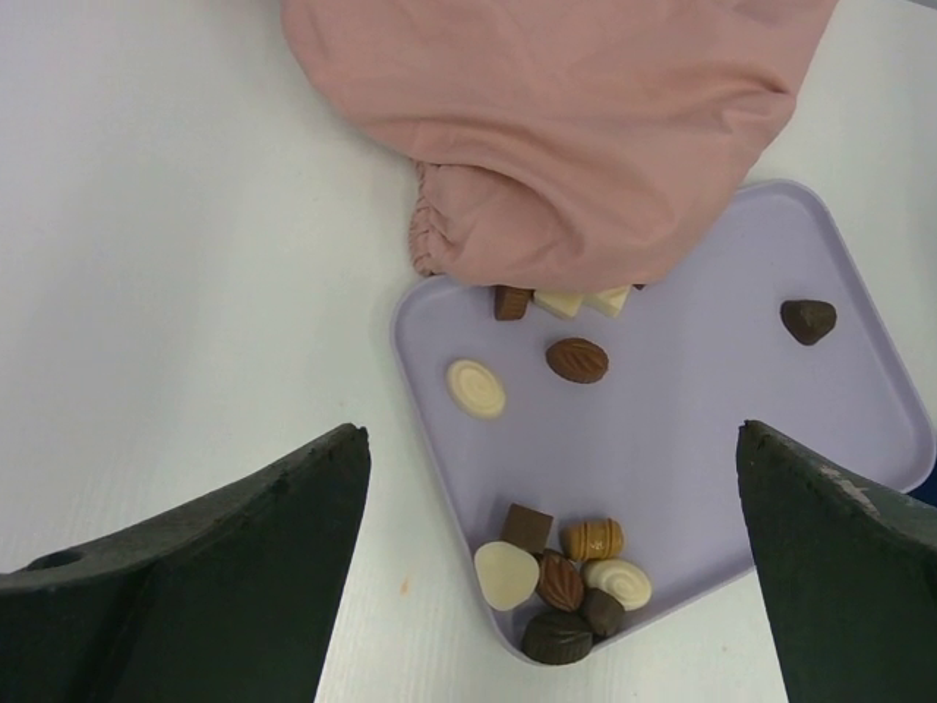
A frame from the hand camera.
From this vantage point, how far off is the lilac tray at (615,447)?
(A) 712 mm
(B) 368 mm
(B) 368 mm
distance left right from fingers to the lilac tray at (615,447)?
(A) 35 mm to the left
(B) 35 mm to the right
(B) 35 mm to the right
